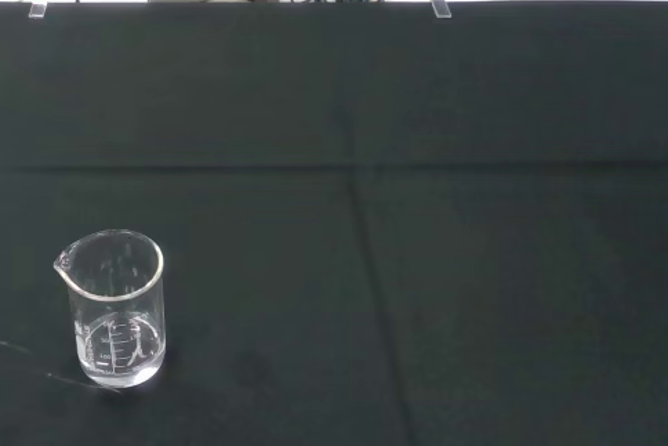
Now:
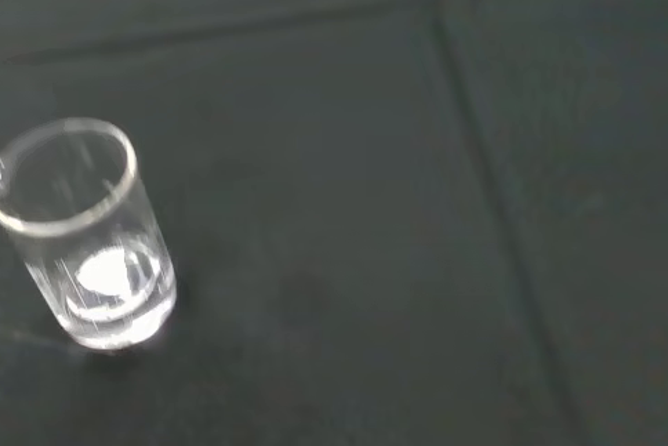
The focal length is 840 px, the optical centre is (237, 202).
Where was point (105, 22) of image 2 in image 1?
[112, 152]
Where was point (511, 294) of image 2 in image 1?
[390, 379]
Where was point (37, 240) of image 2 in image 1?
[93, 305]
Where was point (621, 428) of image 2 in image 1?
out of view
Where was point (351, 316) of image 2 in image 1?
[286, 383]
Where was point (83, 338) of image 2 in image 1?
[100, 379]
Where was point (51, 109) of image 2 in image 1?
[71, 212]
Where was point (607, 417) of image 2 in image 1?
out of view
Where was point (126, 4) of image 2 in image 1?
[128, 141]
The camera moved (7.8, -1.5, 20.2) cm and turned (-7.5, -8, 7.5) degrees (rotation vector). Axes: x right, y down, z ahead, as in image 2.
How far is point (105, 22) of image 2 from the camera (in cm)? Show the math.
Same point in image 1: (112, 152)
Lens distortion: small
With the camera's turn undone = (112, 152) rotated by (7.5, 8, -7.5) degrees = (216, 51)
Shift in x = 216 - 105 = 111 px
Pixels from centre = 216 - 237 = -21 px
Depth = (focal length * move right - pixels from centre * move ahead) / shift = (840 * 7.8 - (-21) * 20.2) / 111 = (6552 - (-424.2)) / 111 = 6976.2 / 111 = 62.8 cm
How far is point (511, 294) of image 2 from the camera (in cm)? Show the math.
Same point in image 1: (390, 379)
Lens distortion: small
With the camera's turn undone = (390, 379) rotated by (7.5, 8, -7.5) degrees = (527, 242)
Shift in y = 242 - 294 = -52 px
Pixels from centre = 242 - 202 = 40 px
Depth = (focal length * move down - pixels from centre * move ahead) / shift = (840 * (-1.5) - 40 * 20.2) / (-52) = (-1260 - 808) / (-52) = -2068 / (-52) = 39.8 cm
